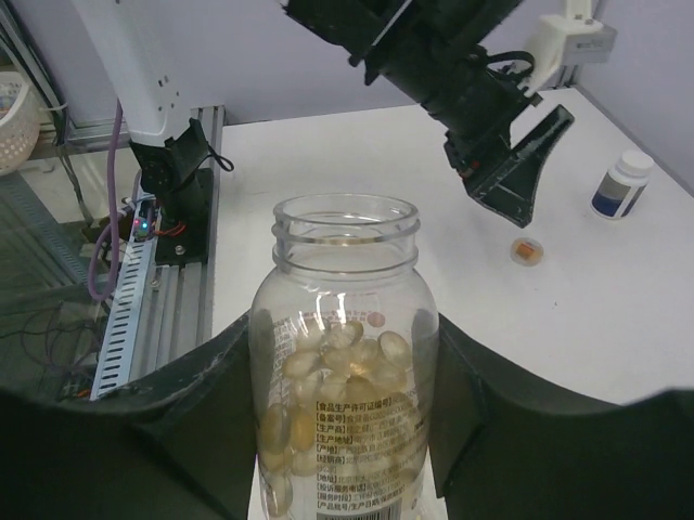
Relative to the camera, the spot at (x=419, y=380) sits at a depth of 104 mm.
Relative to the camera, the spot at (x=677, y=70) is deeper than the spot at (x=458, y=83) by 308 mm.
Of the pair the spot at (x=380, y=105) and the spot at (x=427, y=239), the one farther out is the spot at (x=380, y=105).
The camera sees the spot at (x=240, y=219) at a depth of 617 mm.
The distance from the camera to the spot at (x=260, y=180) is 675 mm.
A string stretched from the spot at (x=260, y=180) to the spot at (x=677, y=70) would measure 674 mm.
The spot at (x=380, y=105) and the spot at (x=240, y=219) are 444 mm apart.
